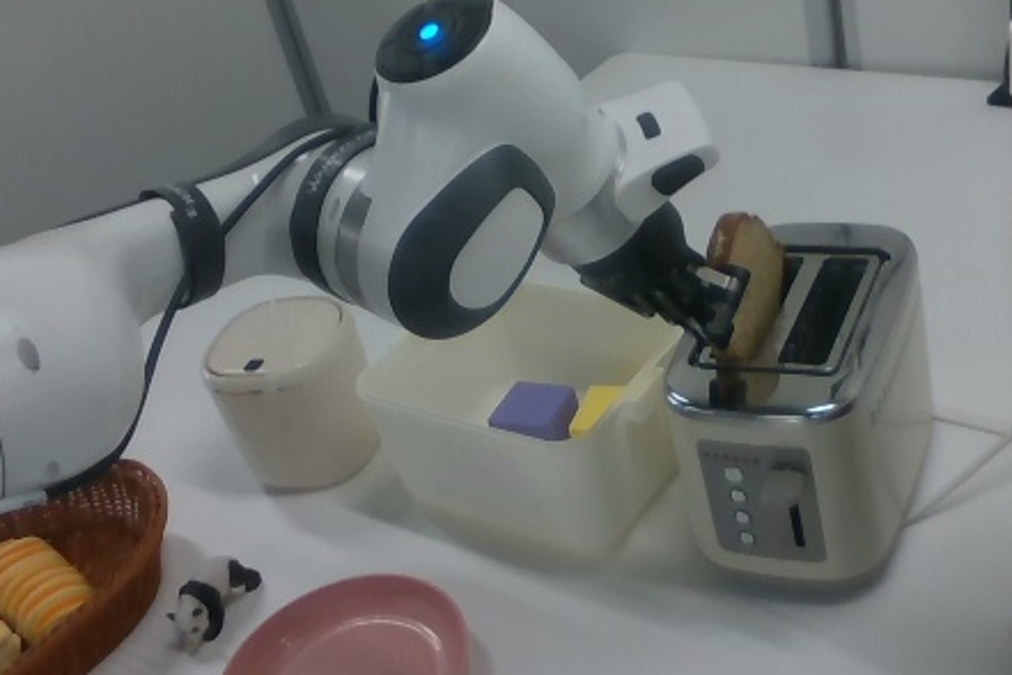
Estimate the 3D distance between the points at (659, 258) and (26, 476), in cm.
41.1
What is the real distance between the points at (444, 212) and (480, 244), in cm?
2.6
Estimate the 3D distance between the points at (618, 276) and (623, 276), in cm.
0.3
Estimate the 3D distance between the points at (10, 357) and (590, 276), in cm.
38.6
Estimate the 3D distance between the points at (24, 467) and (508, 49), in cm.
31.4
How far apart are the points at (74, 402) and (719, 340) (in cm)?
50.2
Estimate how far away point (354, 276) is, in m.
0.745
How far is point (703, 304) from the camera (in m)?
0.953
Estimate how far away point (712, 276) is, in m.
0.894
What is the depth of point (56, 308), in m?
0.589
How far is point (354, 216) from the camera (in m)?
0.740
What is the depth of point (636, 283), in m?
0.870
